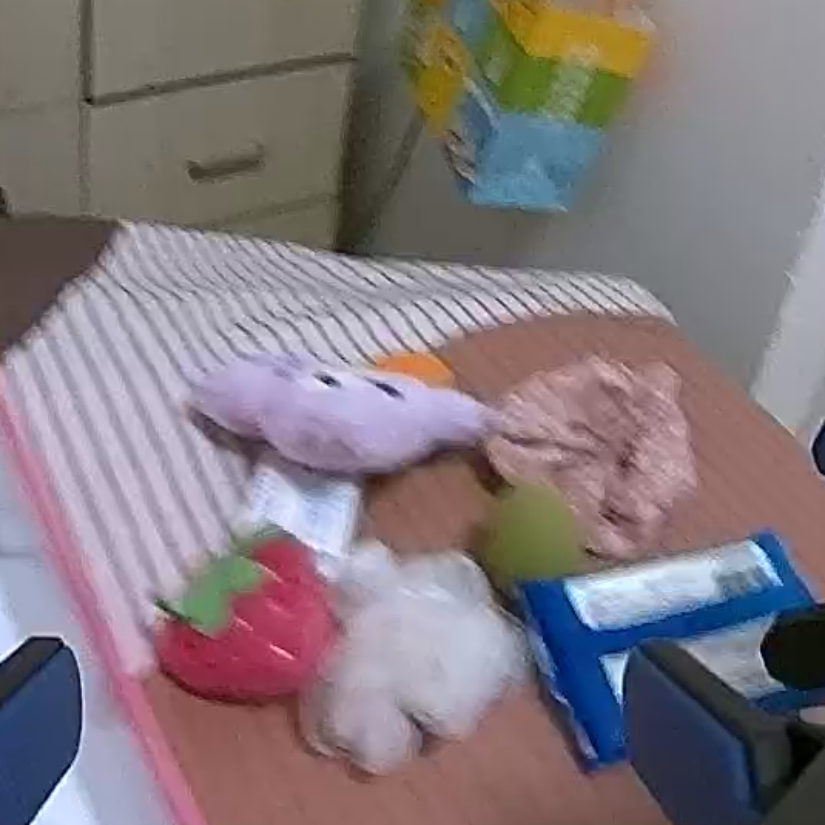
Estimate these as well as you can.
Suppose the purple bird plush at 329,412 is rotated so it points at the green ball at 529,528. Does it then point right or left in the camera's view? Format: JSON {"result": "right"}
To push the purple bird plush at 329,412 closer to the blue packet at 668,605, which way in the camera image should the gripper shove it, left or right? Format: JSON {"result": "right"}
Suppose the green ball at 529,528 gets towed away from the red strawberry plush at 249,620. Which side of the green ball at 529,528 is at the back, left or right? Format: JSON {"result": "left"}
